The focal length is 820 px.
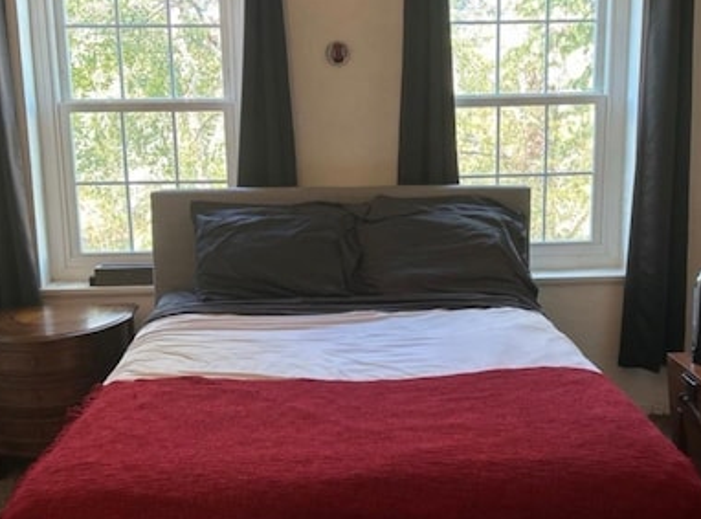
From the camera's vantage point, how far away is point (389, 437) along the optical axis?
1.90m

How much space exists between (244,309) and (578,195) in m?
1.70

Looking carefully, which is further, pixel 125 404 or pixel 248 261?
pixel 248 261

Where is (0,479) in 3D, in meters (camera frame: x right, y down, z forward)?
(-1.35, 0.85, 3.22)

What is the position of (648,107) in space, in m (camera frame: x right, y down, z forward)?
(1.24, -0.63, 3.33)

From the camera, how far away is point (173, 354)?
247 centimetres

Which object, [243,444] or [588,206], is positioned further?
[588,206]

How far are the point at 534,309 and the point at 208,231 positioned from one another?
4.18ft

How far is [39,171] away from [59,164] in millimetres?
89

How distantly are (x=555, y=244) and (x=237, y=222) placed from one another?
4.89ft

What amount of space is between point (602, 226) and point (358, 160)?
3.86 feet

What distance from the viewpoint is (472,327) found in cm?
266

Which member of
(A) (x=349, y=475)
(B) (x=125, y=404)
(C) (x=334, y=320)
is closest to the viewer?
(A) (x=349, y=475)

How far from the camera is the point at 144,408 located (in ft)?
6.83

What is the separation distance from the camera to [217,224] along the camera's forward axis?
3.18 m

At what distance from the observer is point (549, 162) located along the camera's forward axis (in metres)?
3.67

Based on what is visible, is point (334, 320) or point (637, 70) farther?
point (637, 70)

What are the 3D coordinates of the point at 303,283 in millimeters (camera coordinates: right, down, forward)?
(-172, 87, 3012)

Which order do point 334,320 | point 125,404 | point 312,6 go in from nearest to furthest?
1. point 125,404
2. point 334,320
3. point 312,6

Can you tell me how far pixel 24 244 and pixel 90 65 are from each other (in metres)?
0.82

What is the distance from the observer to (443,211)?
3.20m

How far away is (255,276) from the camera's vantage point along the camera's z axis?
3025 mm

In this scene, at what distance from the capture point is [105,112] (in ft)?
11.7
